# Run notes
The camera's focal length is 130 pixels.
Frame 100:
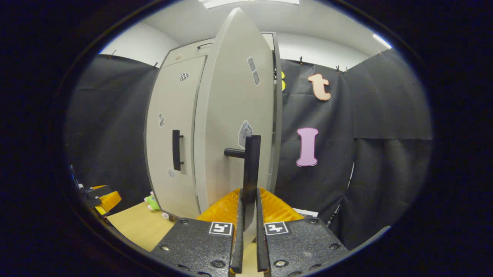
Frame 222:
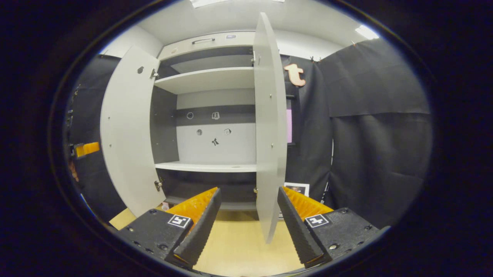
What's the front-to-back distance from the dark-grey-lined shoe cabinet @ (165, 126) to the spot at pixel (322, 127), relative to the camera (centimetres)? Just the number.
39.9
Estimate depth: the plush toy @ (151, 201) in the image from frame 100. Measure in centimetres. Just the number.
53.6
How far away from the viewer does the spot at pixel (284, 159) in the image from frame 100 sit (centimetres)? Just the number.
85.8
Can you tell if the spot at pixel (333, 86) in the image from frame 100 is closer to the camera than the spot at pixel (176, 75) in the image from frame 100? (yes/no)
no
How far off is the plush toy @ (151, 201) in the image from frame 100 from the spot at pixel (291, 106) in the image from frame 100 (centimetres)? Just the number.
126.1
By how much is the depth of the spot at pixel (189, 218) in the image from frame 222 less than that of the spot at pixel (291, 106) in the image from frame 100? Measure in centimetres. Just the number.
79.1
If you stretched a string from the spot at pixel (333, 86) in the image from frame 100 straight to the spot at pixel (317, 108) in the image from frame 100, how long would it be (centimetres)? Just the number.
34.3
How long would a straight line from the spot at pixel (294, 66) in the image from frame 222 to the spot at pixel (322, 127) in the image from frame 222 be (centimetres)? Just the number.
72.1
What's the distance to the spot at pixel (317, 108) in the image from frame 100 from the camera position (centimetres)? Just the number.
81.7
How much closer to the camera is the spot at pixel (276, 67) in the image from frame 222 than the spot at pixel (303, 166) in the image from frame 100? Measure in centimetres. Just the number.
66.9
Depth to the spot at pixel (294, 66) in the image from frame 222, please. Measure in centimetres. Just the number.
93.4
